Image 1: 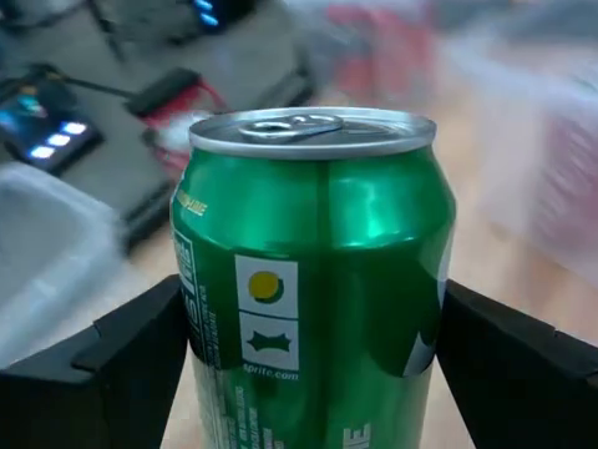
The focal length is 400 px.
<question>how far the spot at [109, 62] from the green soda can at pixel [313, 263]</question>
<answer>approx. 13.5ft</answer>
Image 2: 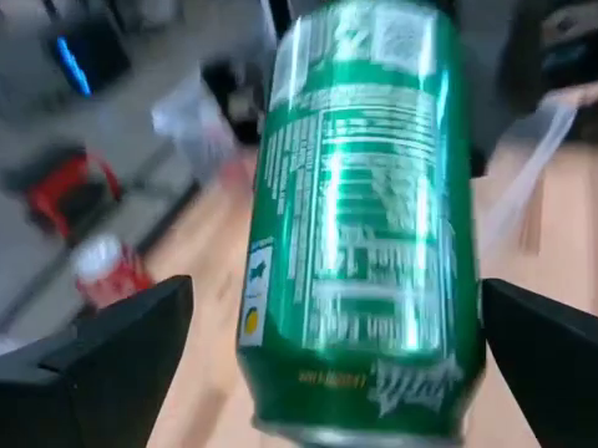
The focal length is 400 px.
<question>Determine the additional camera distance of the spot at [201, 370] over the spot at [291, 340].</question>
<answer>approx. 1.2ft</answer>
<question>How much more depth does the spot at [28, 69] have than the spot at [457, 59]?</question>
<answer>approx. 9.7ft</answer>
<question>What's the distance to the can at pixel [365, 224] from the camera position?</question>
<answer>approx. 0.3ft</answer>
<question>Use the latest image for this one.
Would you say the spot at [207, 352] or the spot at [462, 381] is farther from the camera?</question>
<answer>the spot at [207, 352]</answer>
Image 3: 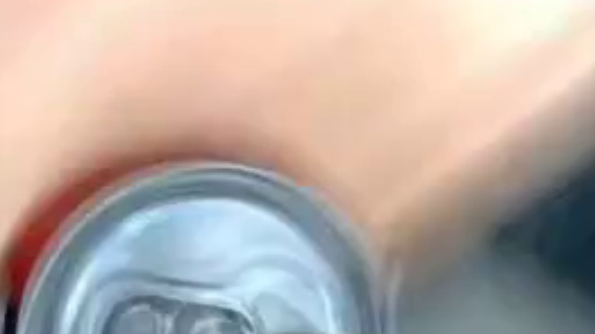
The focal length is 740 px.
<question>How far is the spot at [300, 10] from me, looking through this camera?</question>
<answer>approx. 0.6ft</answer>
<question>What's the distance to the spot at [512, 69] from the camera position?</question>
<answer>approx. 0.6ft</answer>
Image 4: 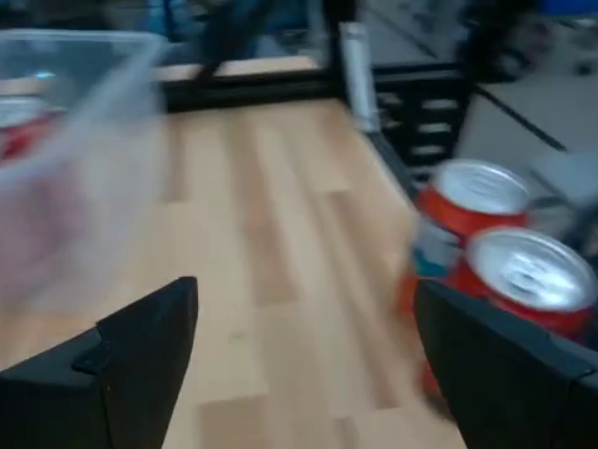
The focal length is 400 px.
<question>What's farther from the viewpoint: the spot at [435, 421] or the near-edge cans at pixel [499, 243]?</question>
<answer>the spot at [435, 421]</answer>
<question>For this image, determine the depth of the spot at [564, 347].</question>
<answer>approx. 0.2ft</answer>
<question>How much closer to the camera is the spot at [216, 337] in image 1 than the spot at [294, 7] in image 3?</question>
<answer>0.3ft</answer>
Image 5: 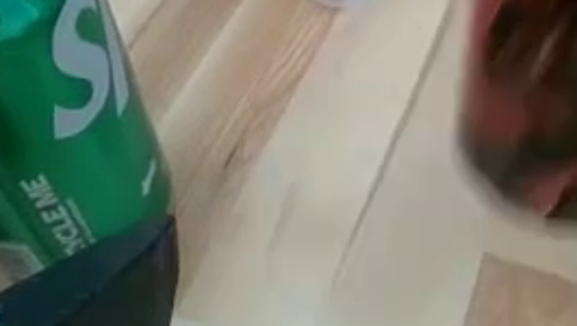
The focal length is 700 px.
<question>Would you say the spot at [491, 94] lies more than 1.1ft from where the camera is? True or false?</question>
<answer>false</answer>
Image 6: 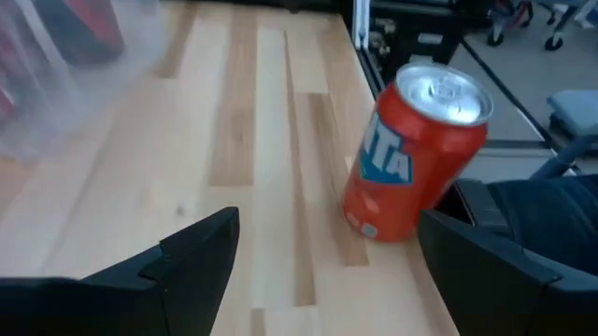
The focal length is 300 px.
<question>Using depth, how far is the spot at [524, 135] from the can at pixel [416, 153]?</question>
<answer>approx. 6.2ft</answer>
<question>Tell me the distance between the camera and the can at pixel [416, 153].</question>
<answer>approx. 0.5ft</answer>
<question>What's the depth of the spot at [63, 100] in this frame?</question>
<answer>approx. 1.0ft</answer>
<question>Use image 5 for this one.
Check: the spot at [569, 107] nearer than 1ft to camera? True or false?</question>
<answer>true</answer>
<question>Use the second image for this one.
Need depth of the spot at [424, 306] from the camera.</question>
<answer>approx. 0.3ft</answer>
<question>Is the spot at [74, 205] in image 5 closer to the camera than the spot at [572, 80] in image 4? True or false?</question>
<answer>true</answer>
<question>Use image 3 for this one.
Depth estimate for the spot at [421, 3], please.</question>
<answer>approx. 0.6ft</answer>
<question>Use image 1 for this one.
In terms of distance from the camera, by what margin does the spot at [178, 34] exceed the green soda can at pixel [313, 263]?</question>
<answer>approx. 11.0ft</answer>
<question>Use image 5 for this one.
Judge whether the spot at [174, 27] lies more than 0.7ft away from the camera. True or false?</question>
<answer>true</answer>
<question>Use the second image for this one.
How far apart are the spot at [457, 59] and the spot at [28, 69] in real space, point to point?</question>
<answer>approx. 12.5ft</answer>
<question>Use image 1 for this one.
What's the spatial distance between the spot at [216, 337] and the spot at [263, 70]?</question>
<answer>approx. 9.1ft</answer>
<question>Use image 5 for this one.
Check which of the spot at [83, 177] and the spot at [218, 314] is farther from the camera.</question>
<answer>the spot at [218, 314]</answer>
